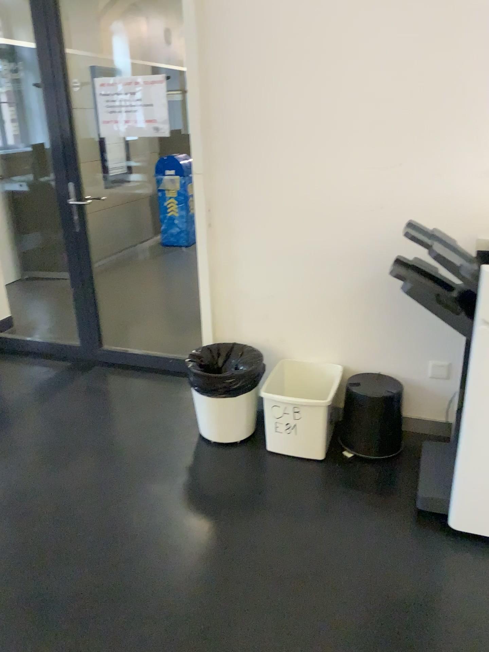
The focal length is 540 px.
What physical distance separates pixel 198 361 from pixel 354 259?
890 mm

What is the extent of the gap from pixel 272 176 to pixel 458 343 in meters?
1.12

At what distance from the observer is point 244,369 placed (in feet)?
8.43

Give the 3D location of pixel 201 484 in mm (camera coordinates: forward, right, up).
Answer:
(2326, -181, -708)

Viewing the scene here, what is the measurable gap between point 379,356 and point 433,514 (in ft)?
2.56

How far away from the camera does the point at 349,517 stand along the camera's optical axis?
2107mm

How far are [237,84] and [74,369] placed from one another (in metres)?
2.03

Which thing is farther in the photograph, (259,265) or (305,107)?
(259,265)

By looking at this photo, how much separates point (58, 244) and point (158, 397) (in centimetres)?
125

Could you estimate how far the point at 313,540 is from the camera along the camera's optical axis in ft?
6.53

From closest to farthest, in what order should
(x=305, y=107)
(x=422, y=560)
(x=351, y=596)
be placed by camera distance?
1. (x=351, y=596)
2. (x=422, y=560)
3. (x=305, y=107)

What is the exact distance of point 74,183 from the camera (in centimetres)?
320

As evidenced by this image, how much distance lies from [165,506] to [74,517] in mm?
359

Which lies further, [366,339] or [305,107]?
[366,339]

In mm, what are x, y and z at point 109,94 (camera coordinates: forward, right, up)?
(2916, -720, 1208)

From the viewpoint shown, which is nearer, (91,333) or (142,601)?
(142,601)

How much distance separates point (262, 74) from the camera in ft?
7.64

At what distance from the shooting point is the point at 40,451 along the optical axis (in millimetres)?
2584

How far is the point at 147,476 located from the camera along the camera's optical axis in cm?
238

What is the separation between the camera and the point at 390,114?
222cm

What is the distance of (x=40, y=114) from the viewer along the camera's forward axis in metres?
3.08

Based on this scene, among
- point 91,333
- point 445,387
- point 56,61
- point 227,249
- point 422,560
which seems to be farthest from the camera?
point 91,333

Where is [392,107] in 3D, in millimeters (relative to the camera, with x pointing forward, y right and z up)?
(2211, 607, 864)
